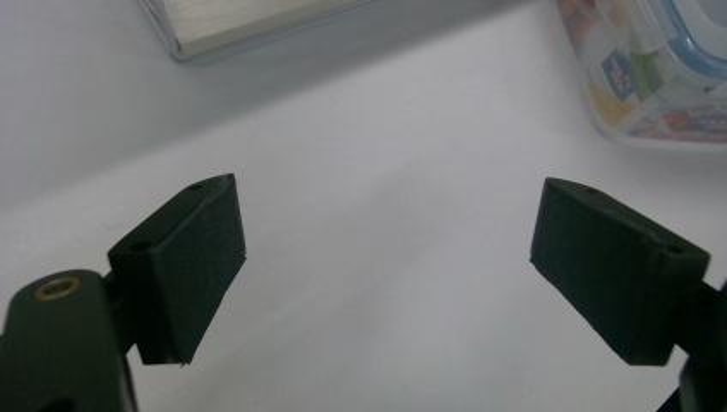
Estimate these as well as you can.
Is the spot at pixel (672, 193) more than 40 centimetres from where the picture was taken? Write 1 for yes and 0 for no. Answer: 0
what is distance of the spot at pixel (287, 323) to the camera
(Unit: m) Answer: about 0.161 metres
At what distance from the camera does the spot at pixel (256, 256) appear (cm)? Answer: about 17.1 centimetres
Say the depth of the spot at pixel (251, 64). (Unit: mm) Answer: about 219 millimetres
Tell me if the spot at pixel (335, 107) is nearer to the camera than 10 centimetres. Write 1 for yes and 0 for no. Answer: 0
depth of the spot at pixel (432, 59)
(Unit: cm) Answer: about 24.6 centimetres
